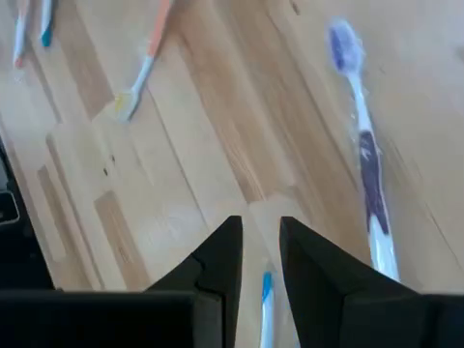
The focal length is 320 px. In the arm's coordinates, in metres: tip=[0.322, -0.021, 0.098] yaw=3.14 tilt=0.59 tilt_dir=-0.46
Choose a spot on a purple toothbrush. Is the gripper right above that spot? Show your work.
Purple toothbrush: at (362, 145)
Where the gripper would land: (336, 187)
Error right in the image ~ 0.016 m
Error up in the image ~ 0.028 m
Image right, in the arm's axes = (cos(yaw), sin(yaw)) = (cos(3.14), sin(3.14)) = (-1.000, 0.002)
Image up, in the arm's axes = (-sin(yaw), cos(yaw)) = (-0.002, -1.000)
Move = error right * image right + error up * image up = 0.016 * (-1.000, 0.002) + 0.028 * (-0.002, -1.000) = (-0.016, -0.028) m
New position = tip + move = (0.322, -0.021) + (-0.016, -0.028) = (0.306, -0.049) m
Distance to move = sqrt((-0.016)**2 + (-0.028)**2) = 0.032 m
Lined up (within 0.02 m)? 0.032 >= 0.02, so no
